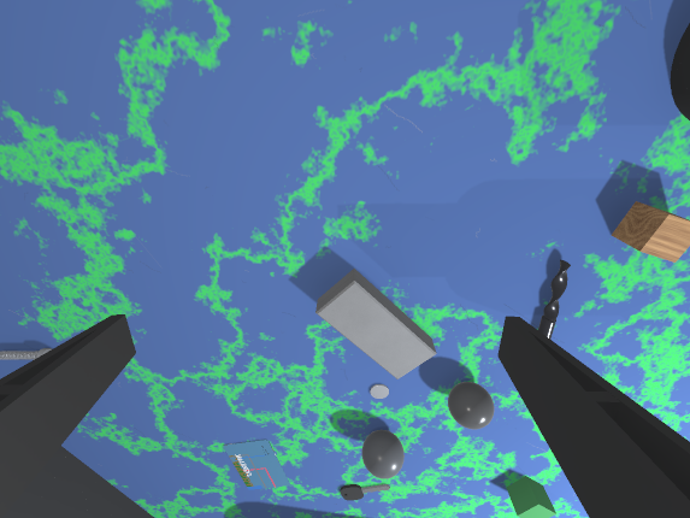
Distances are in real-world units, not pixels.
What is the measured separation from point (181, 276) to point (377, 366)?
0.640 feet

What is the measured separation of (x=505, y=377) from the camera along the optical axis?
1.066ft

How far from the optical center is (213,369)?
0.33 m

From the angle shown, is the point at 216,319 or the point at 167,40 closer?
the point at 167,40

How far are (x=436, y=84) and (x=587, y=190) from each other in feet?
0.44

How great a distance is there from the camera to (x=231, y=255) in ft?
0.89

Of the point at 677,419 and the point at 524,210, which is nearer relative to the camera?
the point at 524,210

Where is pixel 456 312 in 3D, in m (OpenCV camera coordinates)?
(0.097, 0.046, 0.292)

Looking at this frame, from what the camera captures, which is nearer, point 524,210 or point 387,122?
point 387,122

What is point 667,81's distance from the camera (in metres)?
0.21

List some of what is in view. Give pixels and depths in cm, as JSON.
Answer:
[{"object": "block", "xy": [375, 324], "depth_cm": 27.1}, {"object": "bolt", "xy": [21, 354], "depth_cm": 31.2}, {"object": "coin", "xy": [379, 390], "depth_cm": 33.3}, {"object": "card", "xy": [257, 464], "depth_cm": 39.3}, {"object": "cube", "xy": [656, 231], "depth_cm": 22.5}, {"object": "ball", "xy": [471, 405], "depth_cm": 29.6}]

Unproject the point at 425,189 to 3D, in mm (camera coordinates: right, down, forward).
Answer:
(59, -50, 243)

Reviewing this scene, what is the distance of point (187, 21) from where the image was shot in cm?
19.8

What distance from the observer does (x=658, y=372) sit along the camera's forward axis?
318 millimetres

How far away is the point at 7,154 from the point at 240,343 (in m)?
0.23

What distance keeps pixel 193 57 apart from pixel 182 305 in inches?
7.70

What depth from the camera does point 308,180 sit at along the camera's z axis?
0.791ft

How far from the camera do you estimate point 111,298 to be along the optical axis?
29.1 centimetres
